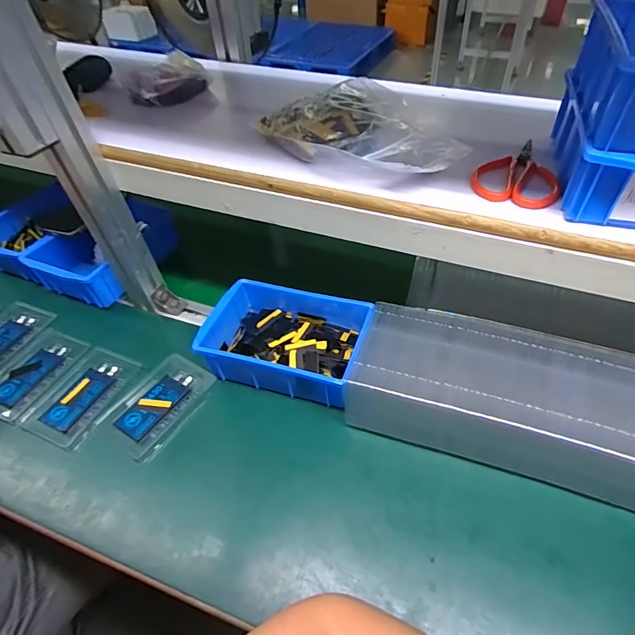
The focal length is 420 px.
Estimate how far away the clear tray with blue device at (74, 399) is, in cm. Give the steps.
Edges: (121, 355), (45, 440)
True size ~ 14.2 cm
Size in the image = sqrt((121 - 45)**2 + (440 - 355)**2) = 114 px
Depth = focal length * true size / size in the image = 420 * 14.2 / 114 = 52.3 cm
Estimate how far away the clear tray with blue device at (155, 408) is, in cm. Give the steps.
Edges: (196, 364), (114, 452)
True size ~ 14.8 cm
Size in the image = sqrt((196 - 114)**2 + (452 - 364)**2) = 120 px
Depth = focal length * true size / size in the image = 420 * 14.8 / 120 = 51.8 cm
